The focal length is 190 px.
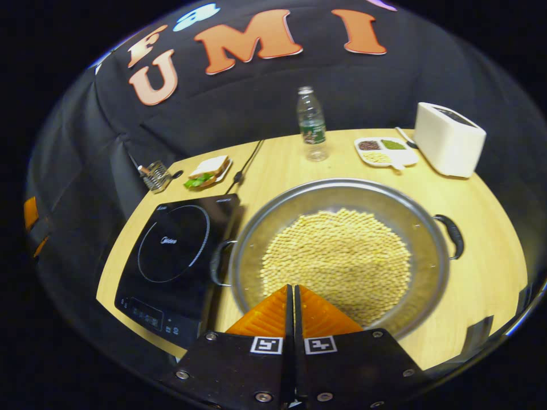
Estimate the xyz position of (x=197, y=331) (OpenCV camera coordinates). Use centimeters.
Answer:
(-10.7, 18.6, 17.0)

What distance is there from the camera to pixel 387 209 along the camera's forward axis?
23.1 cm

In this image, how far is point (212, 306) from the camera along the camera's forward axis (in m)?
0.240

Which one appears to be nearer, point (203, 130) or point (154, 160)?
point (203, 130)

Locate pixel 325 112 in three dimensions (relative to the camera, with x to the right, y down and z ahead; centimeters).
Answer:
(18.1, -38.5, 56.8)

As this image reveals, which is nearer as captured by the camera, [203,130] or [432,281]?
[432,281]

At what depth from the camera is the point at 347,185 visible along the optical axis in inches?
10.27

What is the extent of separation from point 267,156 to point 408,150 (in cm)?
41.2

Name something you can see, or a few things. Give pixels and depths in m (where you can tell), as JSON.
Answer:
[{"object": "pot", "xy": [338, 256], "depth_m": 0.237}, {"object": "induction cooktop", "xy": [173, 256], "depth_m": 0.273}, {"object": "wooden desk", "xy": [472, 228]}]

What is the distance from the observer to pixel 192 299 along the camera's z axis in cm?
20.8

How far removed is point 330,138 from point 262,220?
1.451 feet

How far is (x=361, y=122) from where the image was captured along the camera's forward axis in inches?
22.15

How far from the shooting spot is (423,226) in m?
0.174

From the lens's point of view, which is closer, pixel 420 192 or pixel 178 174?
pixel 420 192

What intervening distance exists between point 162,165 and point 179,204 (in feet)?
1.027

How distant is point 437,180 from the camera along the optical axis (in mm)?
284

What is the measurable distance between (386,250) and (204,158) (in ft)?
2.356

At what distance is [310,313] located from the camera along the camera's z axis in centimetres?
9.4
